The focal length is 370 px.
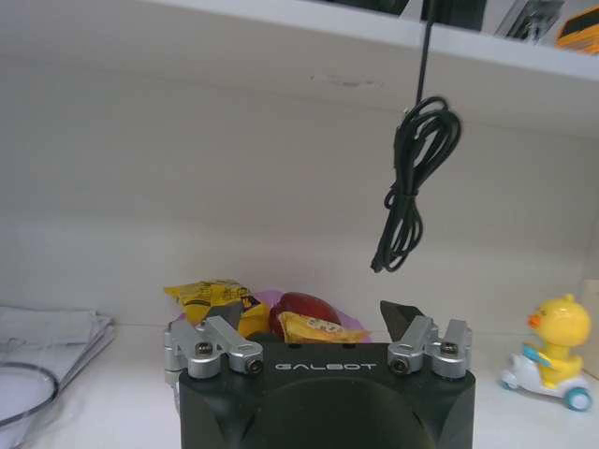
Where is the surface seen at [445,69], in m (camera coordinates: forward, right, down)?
(0.299, 0.125, -0.131)

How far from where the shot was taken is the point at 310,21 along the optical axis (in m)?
0.24

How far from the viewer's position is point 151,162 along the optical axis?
45.8 centimetres

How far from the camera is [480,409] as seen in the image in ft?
1.28

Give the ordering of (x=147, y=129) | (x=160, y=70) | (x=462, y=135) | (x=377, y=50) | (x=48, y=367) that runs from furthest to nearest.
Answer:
1. (x=462, y=135)
2. (x=147, y=129)
3. (x=160, y=70)
4. (x=48, y=367)
5. (x=377, y=50)

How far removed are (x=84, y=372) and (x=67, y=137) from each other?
272 millimetres

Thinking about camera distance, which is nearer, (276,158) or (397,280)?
(276,158)

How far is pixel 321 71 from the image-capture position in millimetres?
343

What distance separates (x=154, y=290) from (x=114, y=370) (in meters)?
0.12

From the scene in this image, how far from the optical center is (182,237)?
1.580 feet

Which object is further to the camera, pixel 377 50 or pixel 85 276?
pixel 85 276

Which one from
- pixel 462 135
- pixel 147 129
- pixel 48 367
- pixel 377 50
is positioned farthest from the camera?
pixel 462 135

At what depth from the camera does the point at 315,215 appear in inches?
19.88

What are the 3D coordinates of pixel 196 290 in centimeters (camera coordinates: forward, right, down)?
(40.7, -10.9, 6.9)

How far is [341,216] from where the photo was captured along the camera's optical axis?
1.677 feet

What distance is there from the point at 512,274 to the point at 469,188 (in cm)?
16.5

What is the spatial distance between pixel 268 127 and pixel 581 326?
428 millimetres

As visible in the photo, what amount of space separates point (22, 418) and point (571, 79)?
515 mm

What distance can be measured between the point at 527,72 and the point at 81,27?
354 mm

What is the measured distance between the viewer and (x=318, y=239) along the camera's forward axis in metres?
0.51

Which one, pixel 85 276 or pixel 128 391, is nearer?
pixel 128 391

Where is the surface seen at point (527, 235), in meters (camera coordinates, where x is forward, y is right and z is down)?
(0.568, 0.365, 0.011)

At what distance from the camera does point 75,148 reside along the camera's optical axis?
0.44 metres
